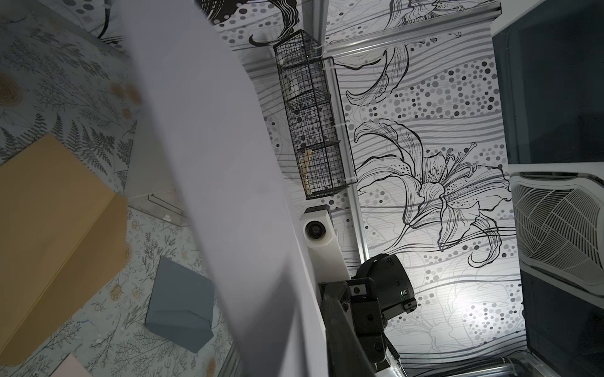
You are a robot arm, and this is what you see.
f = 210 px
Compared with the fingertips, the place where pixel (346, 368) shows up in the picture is lower.
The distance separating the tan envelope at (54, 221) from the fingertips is 36 cm.
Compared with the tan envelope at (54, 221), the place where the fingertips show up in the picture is lower.
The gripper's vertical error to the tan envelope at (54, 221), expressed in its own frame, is 7 cm down.
